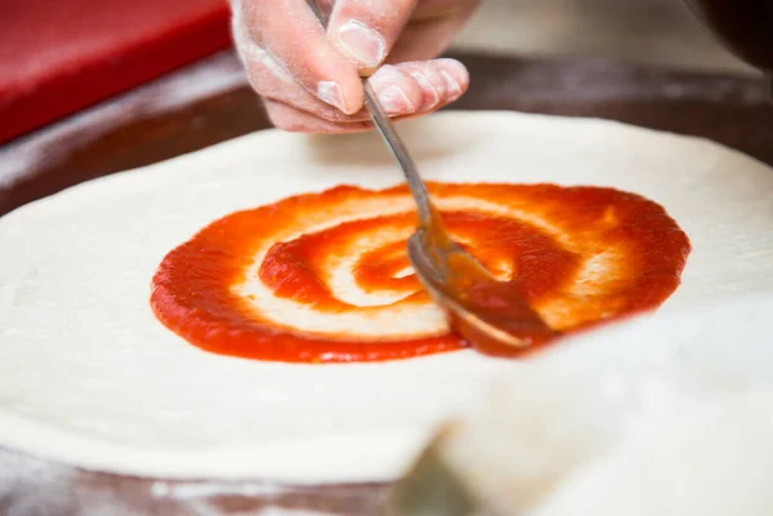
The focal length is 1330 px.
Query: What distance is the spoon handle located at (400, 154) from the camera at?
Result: 44.3 centimeters.
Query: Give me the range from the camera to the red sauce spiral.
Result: 43.3 centimeters.
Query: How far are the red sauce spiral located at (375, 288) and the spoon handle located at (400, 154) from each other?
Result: 4.6 centimeters.
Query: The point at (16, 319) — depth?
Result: 43.0 centimeters.
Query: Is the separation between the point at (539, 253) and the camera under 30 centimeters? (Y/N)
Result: N.
